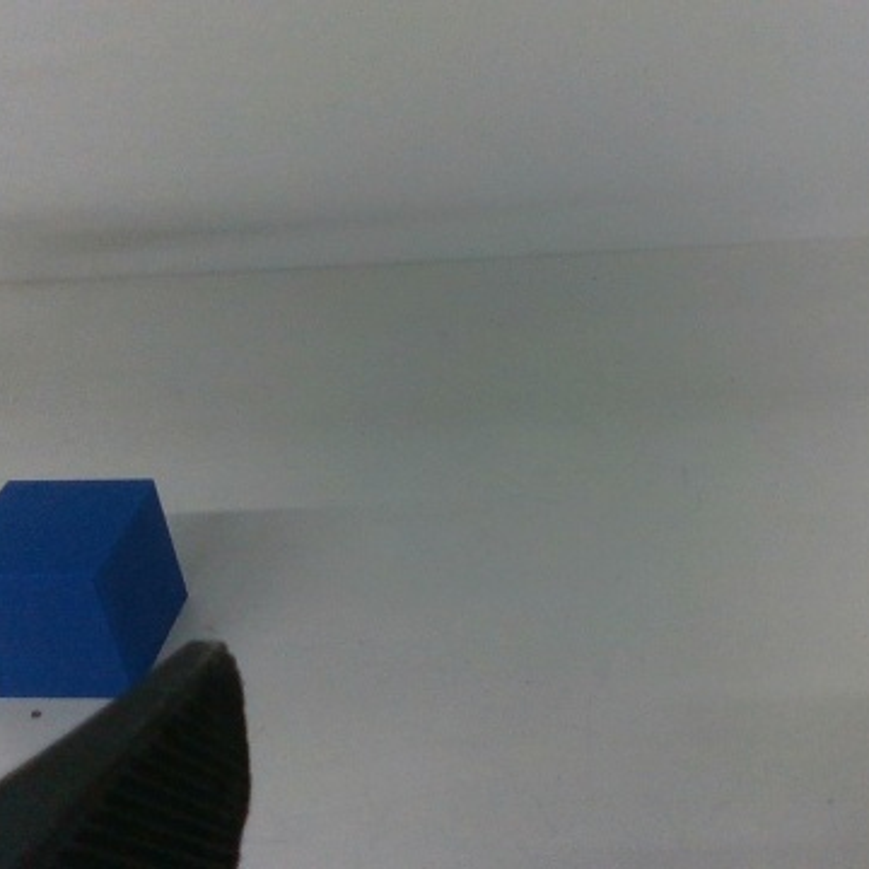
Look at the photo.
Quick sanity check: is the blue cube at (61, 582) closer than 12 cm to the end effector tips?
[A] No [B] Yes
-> A
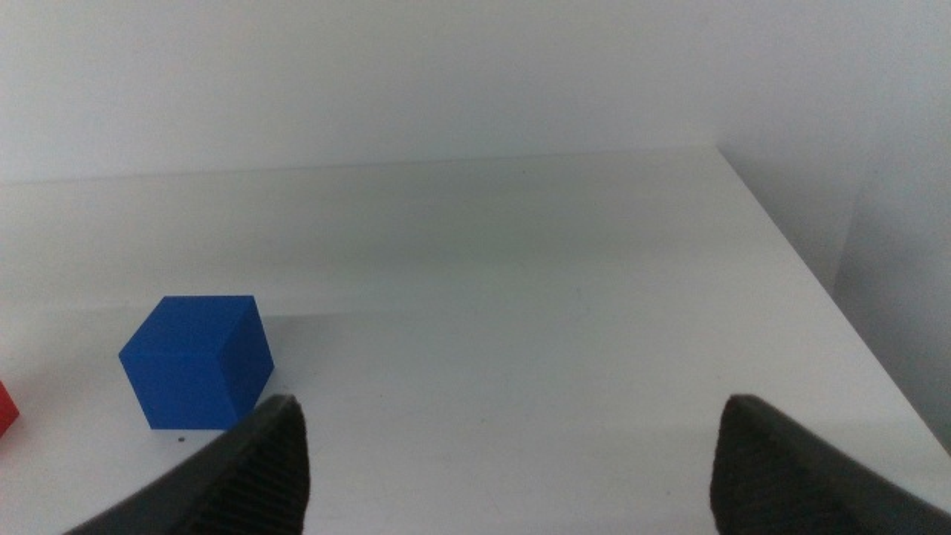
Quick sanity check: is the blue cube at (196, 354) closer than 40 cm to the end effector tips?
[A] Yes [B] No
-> A
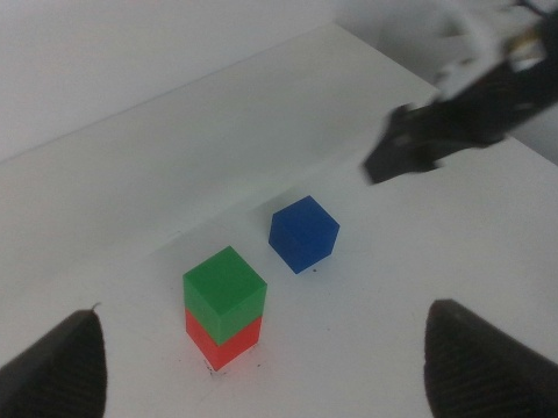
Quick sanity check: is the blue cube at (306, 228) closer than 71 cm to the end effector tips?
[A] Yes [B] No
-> A
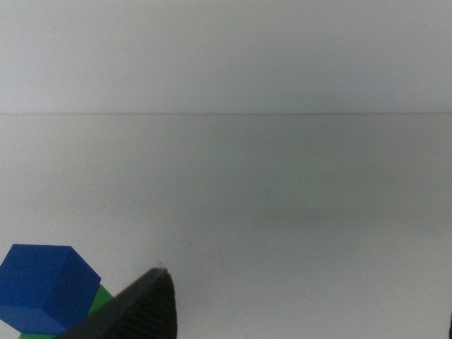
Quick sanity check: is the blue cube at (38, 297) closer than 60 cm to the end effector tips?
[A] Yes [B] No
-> A
